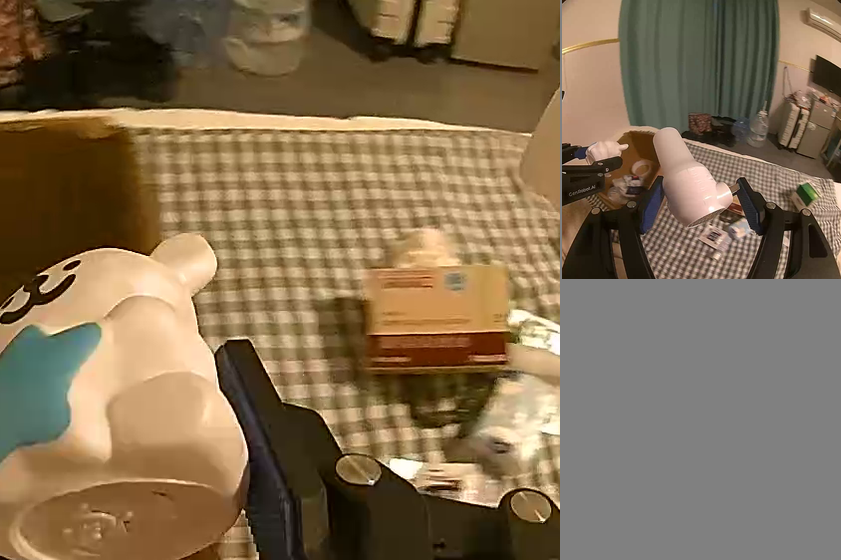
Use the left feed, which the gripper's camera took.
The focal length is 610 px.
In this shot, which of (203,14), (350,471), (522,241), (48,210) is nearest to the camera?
(350,471)

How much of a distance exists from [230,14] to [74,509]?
168.1 cm

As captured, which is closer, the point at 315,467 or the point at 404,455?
the point at 315,467

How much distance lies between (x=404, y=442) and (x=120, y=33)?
1561mm

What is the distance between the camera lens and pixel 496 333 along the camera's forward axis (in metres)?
0.423

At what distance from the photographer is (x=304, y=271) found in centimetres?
49.9

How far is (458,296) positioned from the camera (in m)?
0.435

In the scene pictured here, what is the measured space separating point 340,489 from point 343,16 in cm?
210.5

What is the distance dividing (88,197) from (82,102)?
4.230ft

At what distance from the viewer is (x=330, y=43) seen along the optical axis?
1.857 meters

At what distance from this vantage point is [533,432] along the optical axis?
0.412m

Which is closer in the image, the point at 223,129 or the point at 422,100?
the point at 223,129

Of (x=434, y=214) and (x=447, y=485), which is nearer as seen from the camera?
(x=447, y=485)

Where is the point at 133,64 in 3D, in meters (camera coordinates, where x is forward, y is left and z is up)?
(1.578, 0.394, 0.596)

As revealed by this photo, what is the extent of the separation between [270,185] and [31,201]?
226 millimetres

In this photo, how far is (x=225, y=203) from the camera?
0.522 m

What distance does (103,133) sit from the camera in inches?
13.65

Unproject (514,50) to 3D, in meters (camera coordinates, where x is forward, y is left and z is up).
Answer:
(1.865, -0.835, 0.715)

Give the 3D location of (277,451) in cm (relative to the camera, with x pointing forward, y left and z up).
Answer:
(9.1, -0.1, -2.6)

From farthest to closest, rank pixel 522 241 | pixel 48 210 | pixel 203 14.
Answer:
pixel 203 14, pixel 522 241, pixel 48 210

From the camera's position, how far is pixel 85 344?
0.092 meters

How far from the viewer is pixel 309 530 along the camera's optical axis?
0.077 meters

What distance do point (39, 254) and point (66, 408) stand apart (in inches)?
14.41
